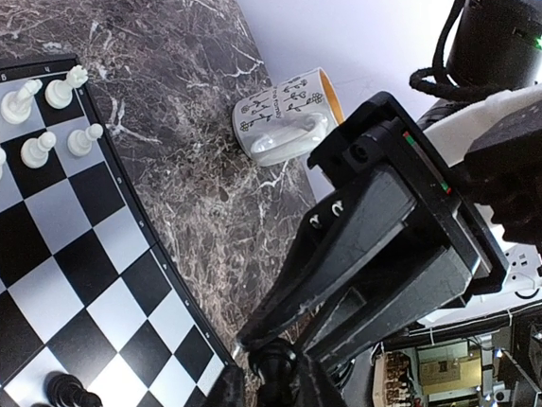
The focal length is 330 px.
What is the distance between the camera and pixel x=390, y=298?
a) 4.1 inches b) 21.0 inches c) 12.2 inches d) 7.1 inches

a) 4.1 inches

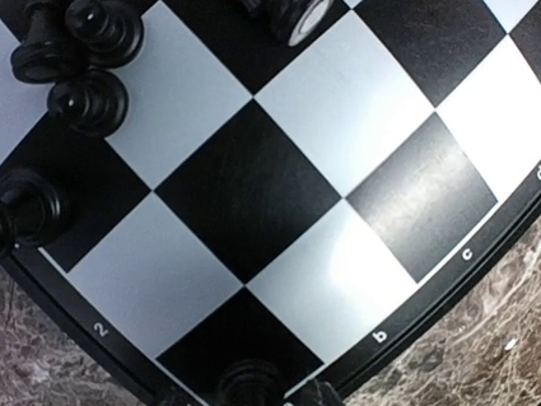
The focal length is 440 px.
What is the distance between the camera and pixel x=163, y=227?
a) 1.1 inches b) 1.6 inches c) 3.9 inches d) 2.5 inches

c) 3.9 inches

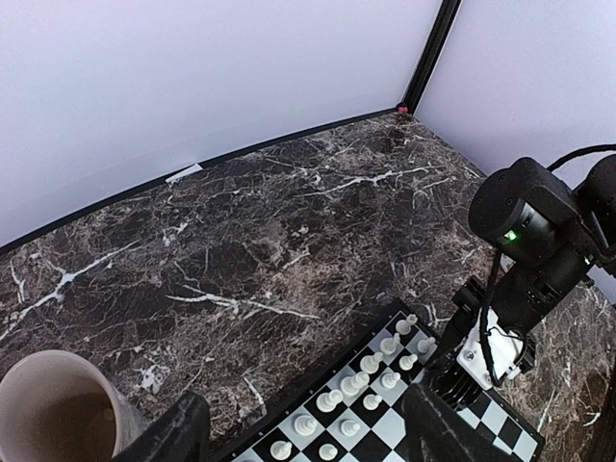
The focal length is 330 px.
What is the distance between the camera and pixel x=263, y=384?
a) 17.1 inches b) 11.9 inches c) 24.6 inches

b) 11.9 inches

